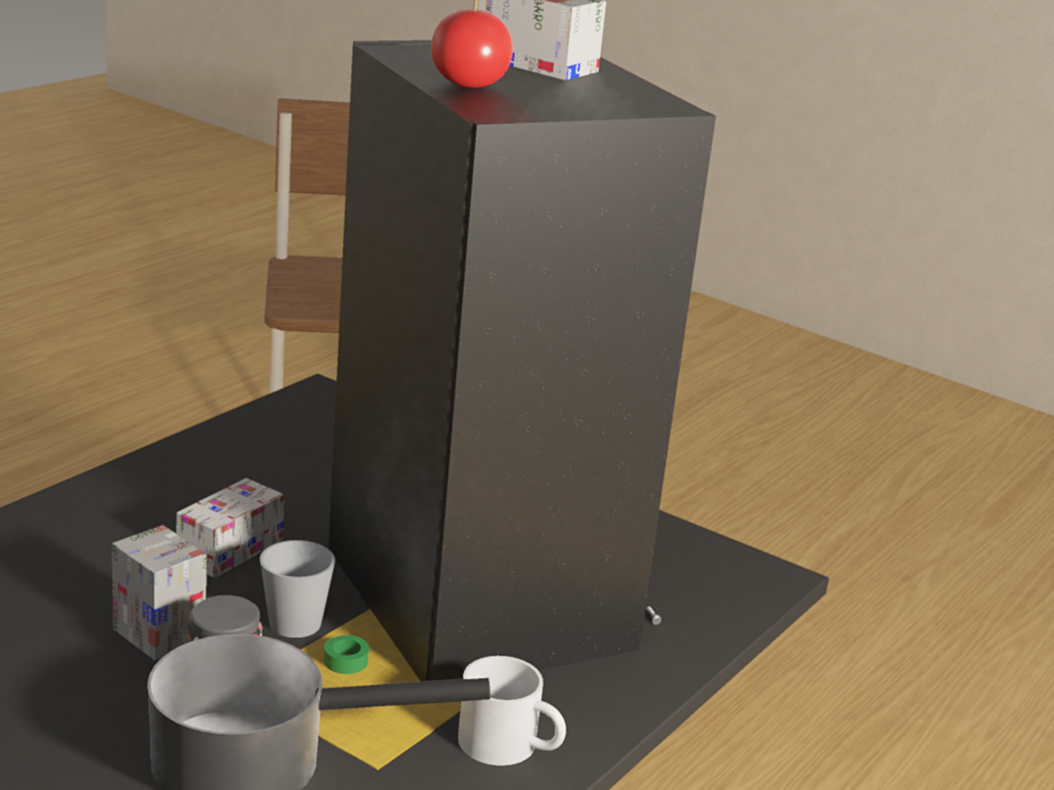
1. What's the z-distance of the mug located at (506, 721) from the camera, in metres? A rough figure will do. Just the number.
1.7
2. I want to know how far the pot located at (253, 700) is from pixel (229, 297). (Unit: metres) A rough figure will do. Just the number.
3.3
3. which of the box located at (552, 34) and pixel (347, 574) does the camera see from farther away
pixel (347, 574)
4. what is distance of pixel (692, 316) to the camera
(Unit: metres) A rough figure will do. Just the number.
5.1
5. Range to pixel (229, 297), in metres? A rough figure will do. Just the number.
4.9
